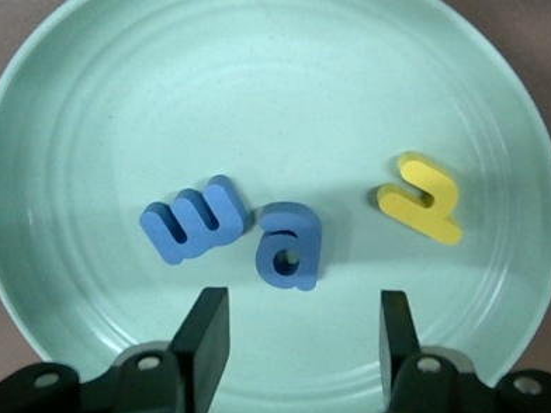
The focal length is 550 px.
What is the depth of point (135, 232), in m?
0.210
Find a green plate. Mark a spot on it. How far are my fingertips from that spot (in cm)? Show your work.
Where the fingertips would meet: at (303, 335), depth: about 16.4 cm
Green plate: at (281, 68), depth: about 18.7 cm
Ahead = object depth - fingertip depth = 18.7 - 16.4 = 2.3 cm
Right of the fingertips: about -0.9 cm
Down from the fingertips: about -8.3 cm
Straight-line distance = sqrt(ahead^2 + right^2 + down^2) = sqrt(2.3^2 + (-0.9)^2 + (-8.3)^2) = 8.7 cm
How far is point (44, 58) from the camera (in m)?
0.171
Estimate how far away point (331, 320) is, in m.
0.219
